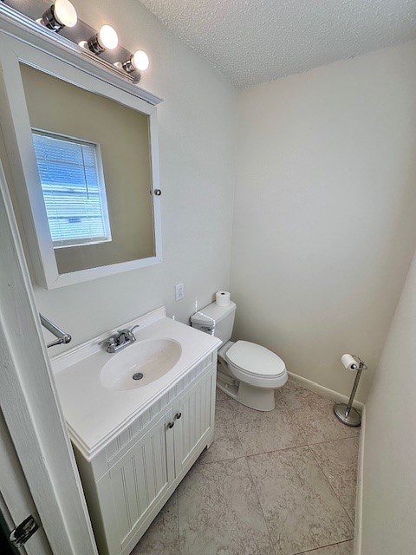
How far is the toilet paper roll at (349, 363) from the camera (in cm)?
157.7
